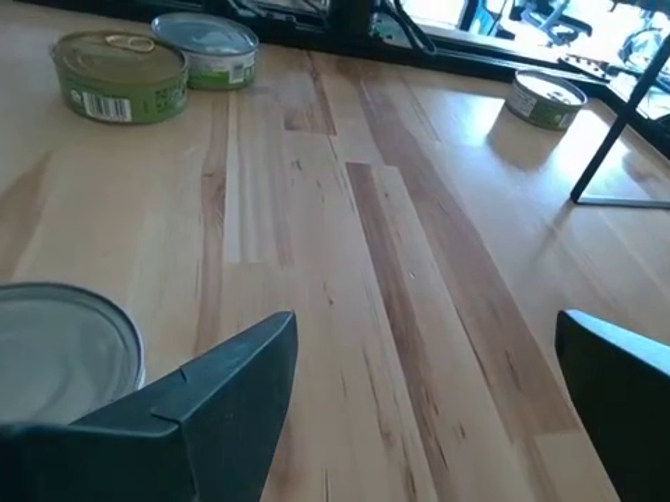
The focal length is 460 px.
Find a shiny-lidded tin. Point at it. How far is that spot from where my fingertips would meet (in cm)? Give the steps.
Where the fingertips would meet: at (435, 329), depth ≈ 10.9 cm
Shiny-lidded tin: at (546, 99), depth ≈ 49.4 cm
Forward = object depth − fingertip depth = 49.4 − 10.9 = 38.5 cm
Right of the fingertips ≈ 15.9 cm
Down from the fingertips ≈ -18.5 cm
Distance = √(forward² + right² + down²) = √(38.5² + 15.9² + (-18.5)²) = 45.6 cm
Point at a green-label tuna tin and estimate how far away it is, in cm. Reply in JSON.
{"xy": [122, 70], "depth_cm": 31.4}
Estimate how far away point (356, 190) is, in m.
0.334
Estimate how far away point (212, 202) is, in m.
0.285
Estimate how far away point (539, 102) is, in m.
0.498
